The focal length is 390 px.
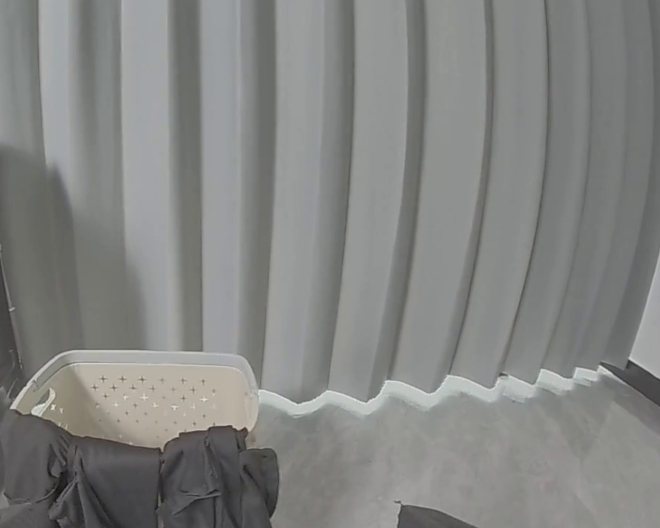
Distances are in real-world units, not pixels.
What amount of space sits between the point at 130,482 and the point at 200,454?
11.4cm

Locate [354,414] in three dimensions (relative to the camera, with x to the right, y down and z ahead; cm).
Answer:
(8.7, 44.5, 114.7)

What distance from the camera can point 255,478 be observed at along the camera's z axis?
0.465 m

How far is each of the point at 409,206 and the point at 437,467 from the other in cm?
68.4

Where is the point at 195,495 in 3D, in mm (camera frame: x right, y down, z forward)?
(-154, 289, 414)

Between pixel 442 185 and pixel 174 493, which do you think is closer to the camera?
pixel 174 493

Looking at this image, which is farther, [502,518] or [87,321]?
[87,321]

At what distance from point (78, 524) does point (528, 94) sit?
1461 mm

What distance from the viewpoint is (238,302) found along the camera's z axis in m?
0.996

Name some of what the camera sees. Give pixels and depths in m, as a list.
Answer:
- clothes (134,495): 0.421 m

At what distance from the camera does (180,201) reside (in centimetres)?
91.5

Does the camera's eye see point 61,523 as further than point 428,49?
No

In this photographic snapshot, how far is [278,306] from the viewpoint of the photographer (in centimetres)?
109.1

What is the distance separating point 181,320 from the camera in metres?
0.979

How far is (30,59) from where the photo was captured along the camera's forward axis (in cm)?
75.4

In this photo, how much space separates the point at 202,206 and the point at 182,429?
56.9 centimetres

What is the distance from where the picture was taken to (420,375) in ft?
4.148

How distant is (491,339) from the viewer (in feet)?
4.258
